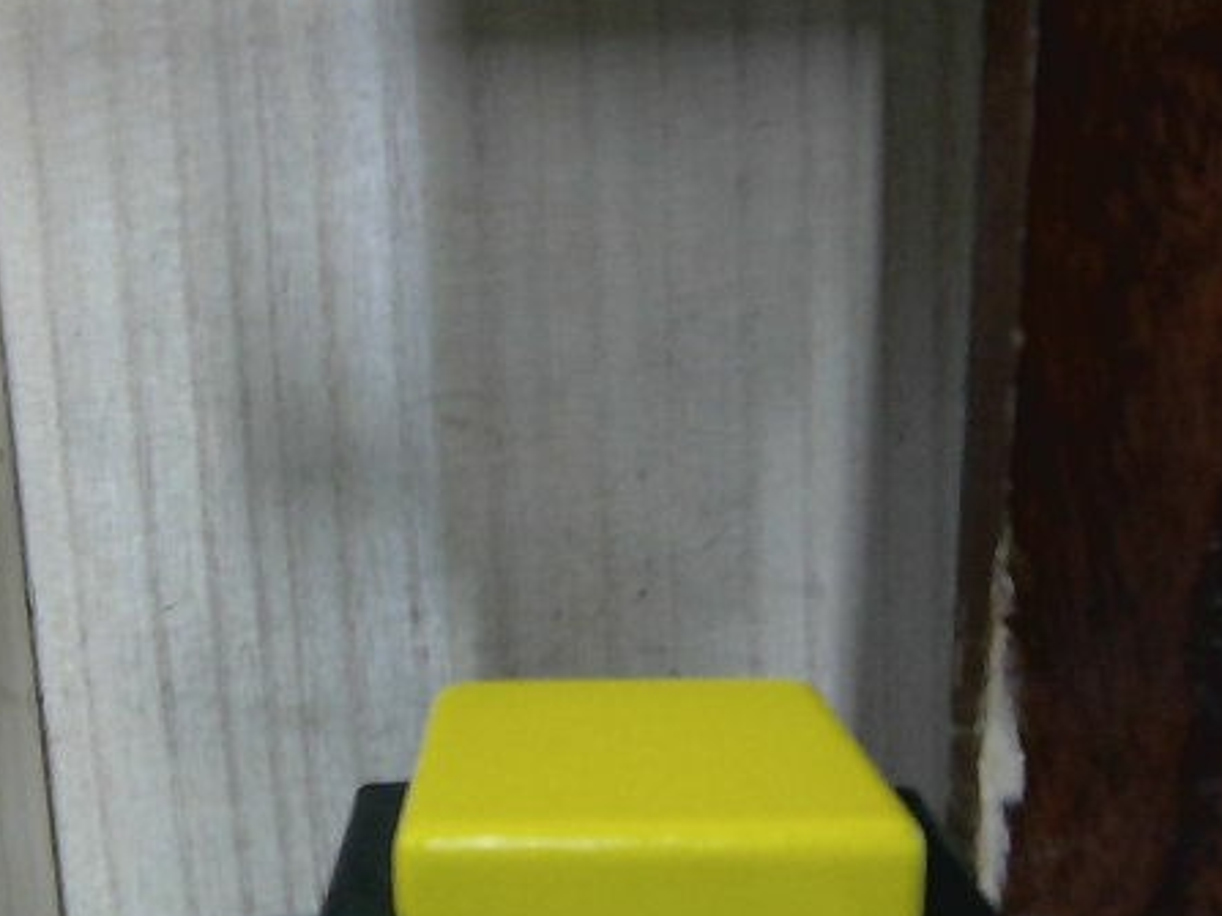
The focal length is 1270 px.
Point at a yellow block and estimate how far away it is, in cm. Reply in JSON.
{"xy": [660, 881], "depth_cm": 11.8}
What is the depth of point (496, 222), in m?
0.226
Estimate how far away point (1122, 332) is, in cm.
14.7
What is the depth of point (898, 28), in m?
0.224
